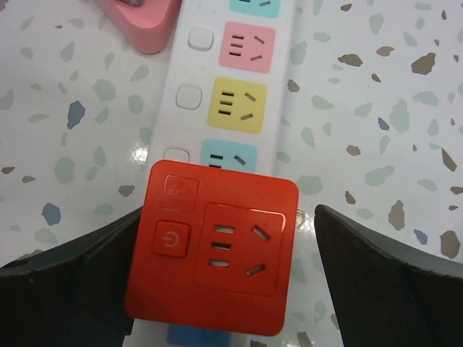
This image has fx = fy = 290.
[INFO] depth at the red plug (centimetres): 10.7
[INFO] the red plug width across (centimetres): 5.9
